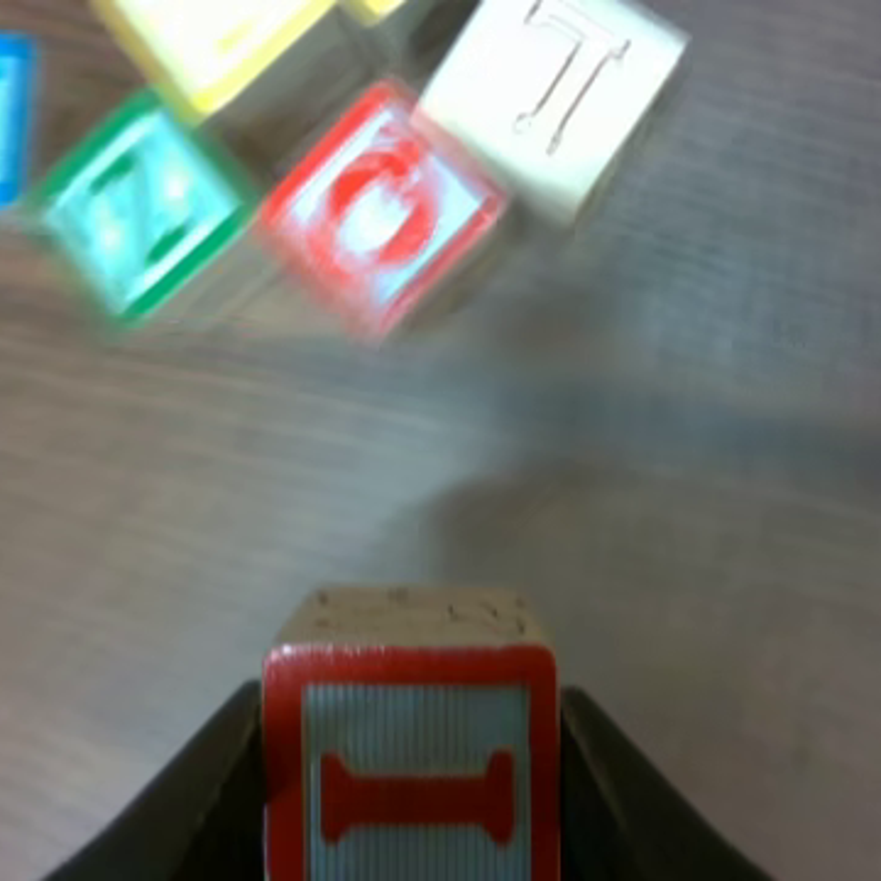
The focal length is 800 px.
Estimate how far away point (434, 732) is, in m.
0.079
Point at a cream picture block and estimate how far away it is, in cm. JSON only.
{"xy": [556, 69], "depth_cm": 11.7}
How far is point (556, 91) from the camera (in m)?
0.117
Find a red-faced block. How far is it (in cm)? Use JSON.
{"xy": [409, 698], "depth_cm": 7.9}
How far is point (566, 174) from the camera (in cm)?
11.8
